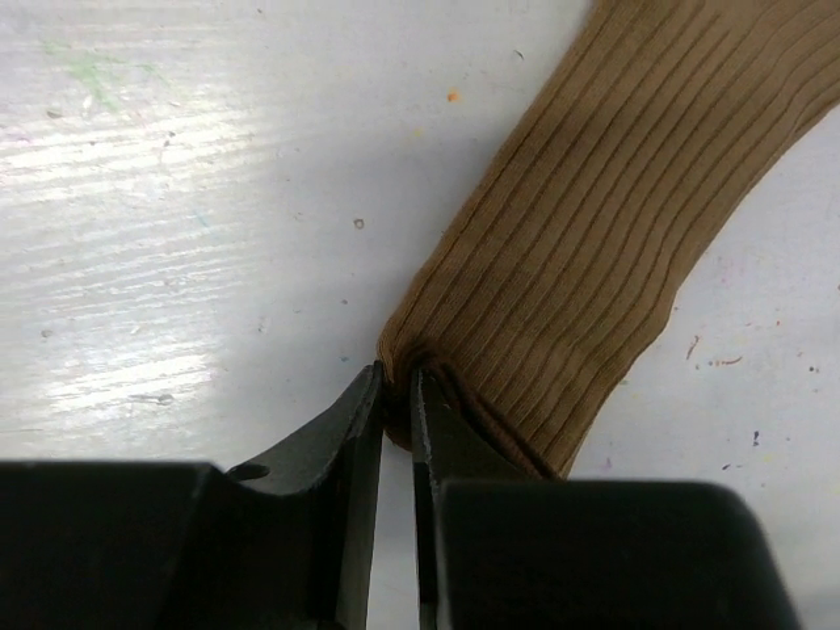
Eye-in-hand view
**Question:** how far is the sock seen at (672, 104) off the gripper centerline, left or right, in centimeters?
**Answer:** From here, 8.0 cm to the right.

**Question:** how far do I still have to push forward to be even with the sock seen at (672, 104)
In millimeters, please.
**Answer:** That'd be 64 mm.

